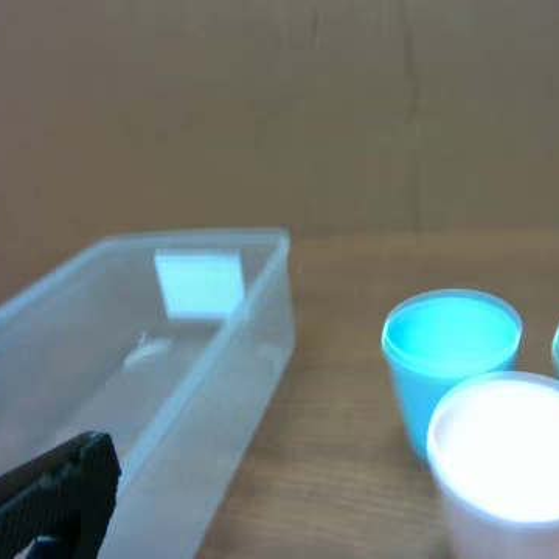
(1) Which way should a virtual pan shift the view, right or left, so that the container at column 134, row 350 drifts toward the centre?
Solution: left
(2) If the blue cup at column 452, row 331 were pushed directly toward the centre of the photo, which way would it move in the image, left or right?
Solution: left
